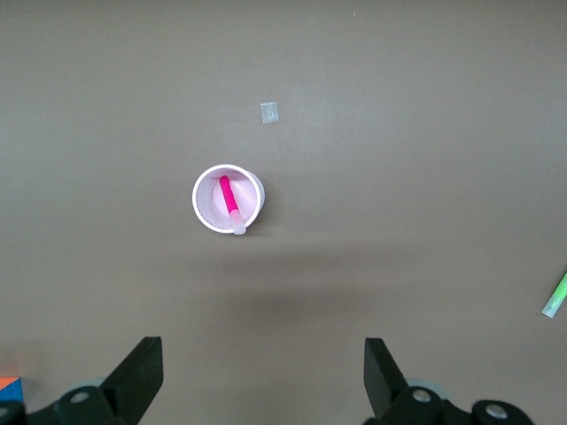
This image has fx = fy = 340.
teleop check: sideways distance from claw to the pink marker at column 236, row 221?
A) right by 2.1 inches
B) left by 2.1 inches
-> B)
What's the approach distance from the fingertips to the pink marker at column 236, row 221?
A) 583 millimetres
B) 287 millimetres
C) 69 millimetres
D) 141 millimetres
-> B)
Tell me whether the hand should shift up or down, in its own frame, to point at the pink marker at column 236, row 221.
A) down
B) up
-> B)
